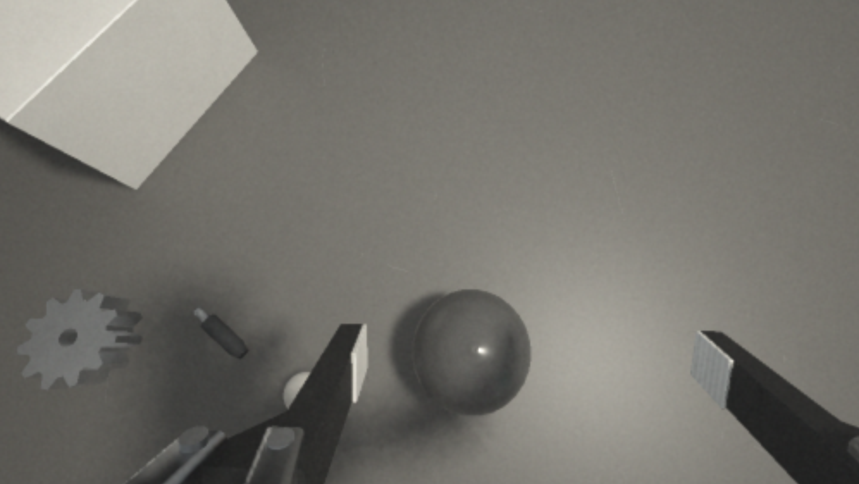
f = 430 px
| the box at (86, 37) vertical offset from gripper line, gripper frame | Up: 11 cm |
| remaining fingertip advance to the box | 13 cm |
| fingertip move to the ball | Left: 1 cm, down: 5 cm, forward: 8 cm |
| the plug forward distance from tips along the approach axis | 13 cm |
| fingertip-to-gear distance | 27 cm |
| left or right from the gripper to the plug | Left |
